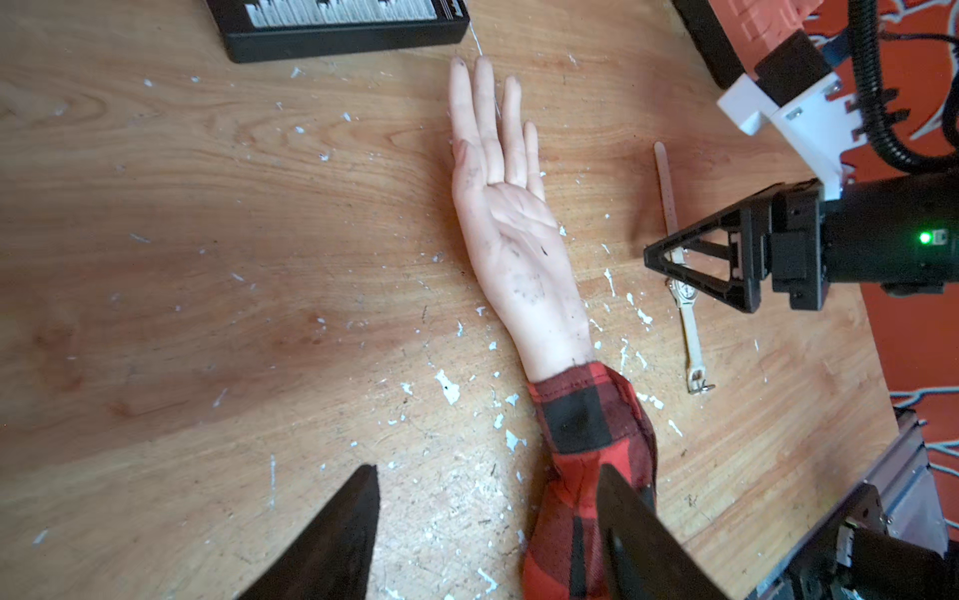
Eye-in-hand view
Input: Does the red sleeve lie on the left-hand or right-hand side of the gripper?
A. right
B. left
Output: A
Input: What's the camera's distance to the red sleeve?
A. 1.9 centimetres
B. 18.3 centimetres
C. 4.0 centimetres
D. 8.6 centimetres
Output: B
